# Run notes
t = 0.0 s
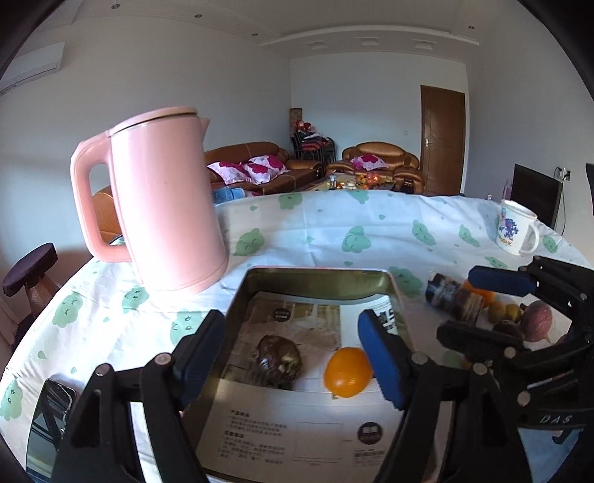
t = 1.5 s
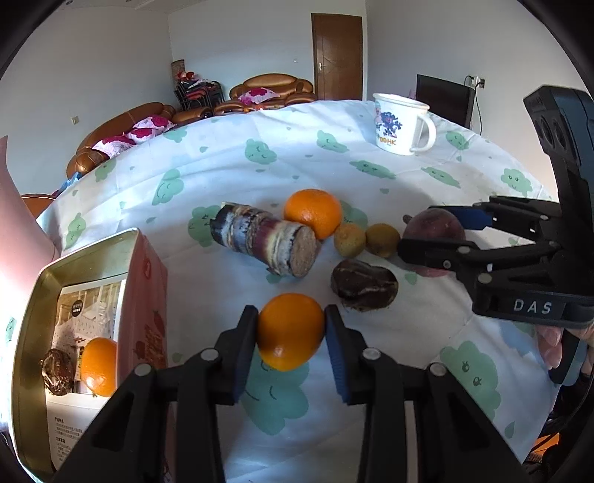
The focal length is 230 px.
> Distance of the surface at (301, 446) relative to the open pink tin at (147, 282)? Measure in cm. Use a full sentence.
Going straight from the open pink tin at (147, 282) to the surface at (301, 446) covers 13.7cm.
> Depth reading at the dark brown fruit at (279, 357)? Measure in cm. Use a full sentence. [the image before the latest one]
Seen from the camera, the dark brown fruit at (279, 357) lies at a depth of 15.4cm.
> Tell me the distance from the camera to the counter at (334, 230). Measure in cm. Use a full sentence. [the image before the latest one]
The picture puts the counter at (334, 230) at a depth of 37.8cm.
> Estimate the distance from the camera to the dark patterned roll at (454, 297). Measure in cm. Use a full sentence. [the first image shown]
Along the camera's viewing axis, the dark patterned roll at (454, 297) is 19.5cm out.
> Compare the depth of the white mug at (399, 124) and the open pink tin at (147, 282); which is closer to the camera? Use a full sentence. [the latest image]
Of the white mug at (399, 124) and the open pink tin at (147, 282), the one in front from the camera's view is the open pink tin.
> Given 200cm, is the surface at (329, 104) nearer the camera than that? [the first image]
no
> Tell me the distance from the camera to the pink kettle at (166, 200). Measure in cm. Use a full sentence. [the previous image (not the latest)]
Measured from the camera, the pink kettle at (166, 200) is 21.8cm away.
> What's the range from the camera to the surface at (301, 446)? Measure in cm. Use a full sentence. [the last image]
In camera coordinates, the surface at (301, 446) has a depth of 8.5cm.
